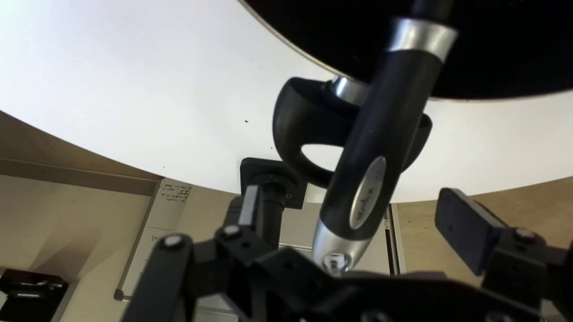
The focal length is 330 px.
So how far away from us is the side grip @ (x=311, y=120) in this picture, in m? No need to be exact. 0.16 metres
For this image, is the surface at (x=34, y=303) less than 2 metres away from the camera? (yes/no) yes
